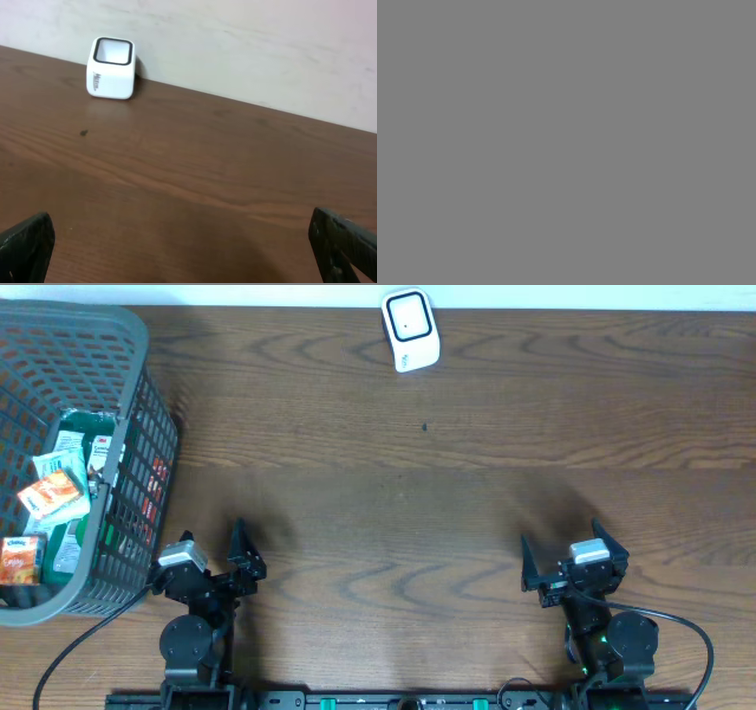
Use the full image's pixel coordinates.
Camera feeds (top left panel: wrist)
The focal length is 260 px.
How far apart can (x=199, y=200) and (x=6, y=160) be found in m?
0.247

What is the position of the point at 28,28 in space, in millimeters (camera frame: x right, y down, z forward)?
(-379, -269, 581)

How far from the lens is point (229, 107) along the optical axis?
555 millimetres

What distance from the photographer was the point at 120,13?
53.2 centimetres

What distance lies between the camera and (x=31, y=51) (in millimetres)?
611

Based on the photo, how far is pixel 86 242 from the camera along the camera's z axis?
0.242m

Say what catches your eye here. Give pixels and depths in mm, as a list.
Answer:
- pale wall (258, 47): 524 mm
- scanner (112, 67): 463 mm

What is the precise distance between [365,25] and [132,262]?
0.552 metres

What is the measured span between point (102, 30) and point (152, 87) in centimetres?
16.9

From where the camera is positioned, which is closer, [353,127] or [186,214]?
[186,214]

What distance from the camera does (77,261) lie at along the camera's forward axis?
0.741 ft

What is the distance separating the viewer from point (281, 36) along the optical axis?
19.96 inches

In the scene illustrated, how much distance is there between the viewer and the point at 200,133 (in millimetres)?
445

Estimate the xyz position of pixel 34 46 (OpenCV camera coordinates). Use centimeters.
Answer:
(-37.9, -23.3, 60.3)

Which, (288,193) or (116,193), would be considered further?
(288,193)

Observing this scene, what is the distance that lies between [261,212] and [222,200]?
0.049 m

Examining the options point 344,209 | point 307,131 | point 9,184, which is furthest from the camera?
point 307,131

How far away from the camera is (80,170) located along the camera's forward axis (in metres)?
0.320
